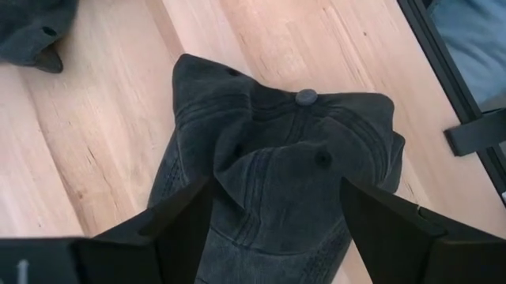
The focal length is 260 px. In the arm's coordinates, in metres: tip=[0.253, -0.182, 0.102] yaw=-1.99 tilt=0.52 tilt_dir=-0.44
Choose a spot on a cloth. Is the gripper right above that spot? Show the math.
Cloth: at (470, 20)
Where the gripper would land: (270, 188)
Error right in the picture ~ 0.192 m
Error up in the picture ~ 0.154 m
Picture right, in the arm's axes = (cos(yaw), sin(yaw)) = (cos(-1.99), sin(-1.99)) = (-0.407, -0.913)
Picture up, in the arm's axes = (-sin(yaw), cos(yaw)) = (0.913, -0.407)
Move = error right * picture right + error up * picture up = 0.192 * (-0.407, -0.913) + 0.154 * (0.913, -0.407) = (0.062, -0.238) m
Goal = tip + move = (0.253, -0.182) + (0.062, -0.238) = (0.315, -0.420) m
Distance to move = sqrt(0.062**2 + (-0.238)**2) = 0.246 m
Lined up (within 0.02 m)? 0.246 >= 0.02, so no
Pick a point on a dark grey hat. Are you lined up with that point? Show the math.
Dark grey hat: at (35, 20)
Where the gripper would land: (270, 188)
Error right in the picture ~ -0.180 m
Error up in the picture ~ 0.130 m
Picture right, in the arm's axes = (cos(yaw), sin(yaw)) = (cos(-1.99), sin(-1.99)) = (-0.407, -0.913)
Picture up, in the arm's axes = (-sin(yaw), cos(yaw)) = (0.913, -0.407)
Move = error right * picture right + error up * picture up = -0.180 * (-0.407, -0.913) + 0.130 * (0.913, -0.407) = (0.192, 0.111) m
Goal = tip + move = (0.253, -0.182) + (0.192, 0.111) = (0.445, -0.071) m
Distance to move = sqrt(0.192**2 + 0.111**2) = 0.222 m
Lined up (within 0.02 m)? 0.222 >= 0.02, so no
